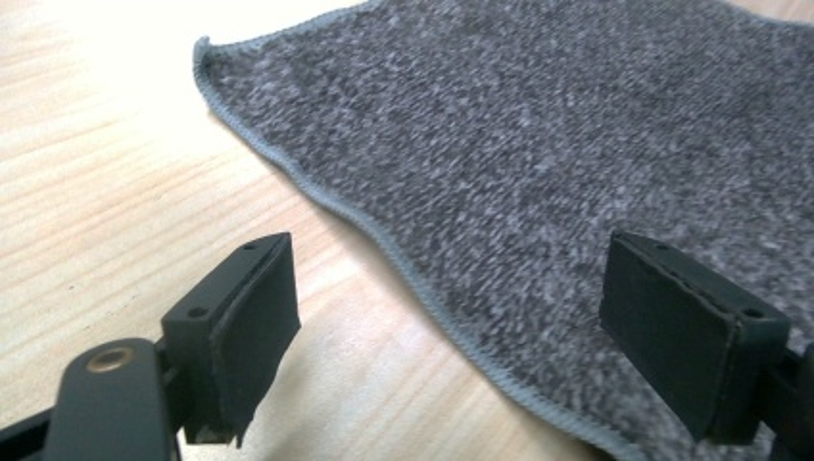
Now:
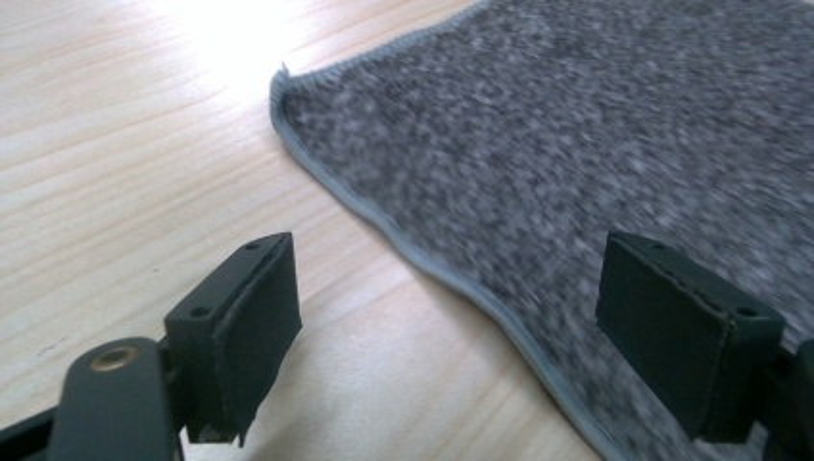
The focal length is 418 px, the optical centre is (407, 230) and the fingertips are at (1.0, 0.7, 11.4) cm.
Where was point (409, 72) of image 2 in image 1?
[327, 43]
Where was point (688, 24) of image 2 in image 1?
[591, 8]
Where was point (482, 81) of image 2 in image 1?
[393, 52]
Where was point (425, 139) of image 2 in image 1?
[334, 98]
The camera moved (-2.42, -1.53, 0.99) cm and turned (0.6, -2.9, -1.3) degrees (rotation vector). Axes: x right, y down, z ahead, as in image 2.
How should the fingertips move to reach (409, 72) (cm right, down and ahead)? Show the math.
Same point in image 1: (327, 43)
Lens distortion: small
Corrected for the turn = (327, 43) rotated by (-0.6, 2.9, 1.3) degrees = (353, 48)
Parallax in x = 353 - 409 = -56 px
Pixels from centre = 353 - 407 = -54 px
Depth = (focal length · move right - pixels from centre · move ahead) / parallax = (418 · (-2.42) - (-54) · 0.99) / (-56) = (-1011.56 - (-53.46)) / (-56) = -958.1 / (-56) = 17.1 cm
Right of the camera = (x - centre x) · depth / focal length = (409 - 407) · 17.1 / 418 = 0.1 cm
Down from the camera = (y - centre y) · depth / focal length = (72 - 230) · 17.1 / 418 = -6.5 cm
From the fingertips = (right, down, depth) - fingertips = (0.1, -6.5, 17.1) - (1.0, 0.7, 11.4) = (-0.9, -7.2, 5.7) cm
Between the fingers? no
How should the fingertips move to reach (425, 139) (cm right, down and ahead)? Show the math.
Same point in image 1: (334, 98)
Lens distortion: small
Corrected for the turn = (334, 98) rotated by (-0.6, 2.9, 1.3) degrees = (359, 102)
Parallax in x = 359 - 425 = -66 px
Pixels from centre = 359 - 407 = -48 px
Depth = (focal length · move right - pixels from centre · move ahead) / parallax = (418 · (-2.42) - (-48) · 0.99) / (-66) = (-1011.56 - (-47.52)) / (-66) = -964.04 / (-66) = 14.6 cm
Right of the camera = (x - centre x) · depth / focal length = (425 - 407) · 14.6 / 418 = 0.6 cm
Down from the camera = (y - centre y) · depth / focal length = (139 - 230) · 14.6 / 418 = -3.2 cm
From the fingertips = (right, down, depth) - fingertips = (0.6, -3.2, 14.6) - (1.0, 0.7, 11.4) = (-0.4, -3.9, 3.2) cm
Between the fingers? no
